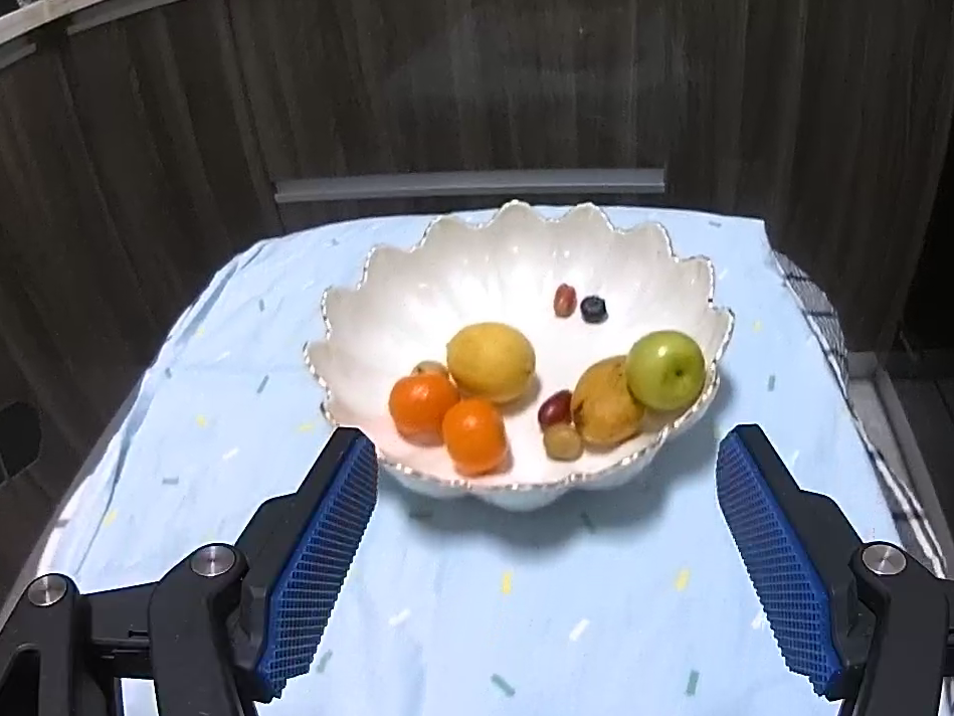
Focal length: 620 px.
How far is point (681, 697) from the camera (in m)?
0.245
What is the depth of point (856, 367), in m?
0.987
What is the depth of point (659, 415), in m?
0.366
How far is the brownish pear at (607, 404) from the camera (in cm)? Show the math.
Physical size: about 3.7 cm
Edge pixels: (573, 416), (632, 396)
Size in the image = sqrt((632 - 573)^2 + (416 - 396)^2) = 62 px
Distance = focal length * physical size / size in the image = 620 * 3.7 / 62 = 37.0 cm
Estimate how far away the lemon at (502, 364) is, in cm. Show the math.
Physical size: about 5.7 cm
Edge pixels: (446, 364), (535, 364)
Size in the image = 535 - 446 = 89 px
Distance = focal length * physical size / size in the image = 620 * 5.7 / 89 = 39.7 cm
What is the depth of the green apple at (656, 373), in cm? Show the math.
Physical size: about 4.7 cm
Edge pixels: (626, 376), (706, 370)
Size in the image = sqrt((706 - 626)^2 + (376 - 370)^2) = 80 px
Distance = focal length * physical size / size in the image = 620 * 4.7 / 80 = 36.4 cm
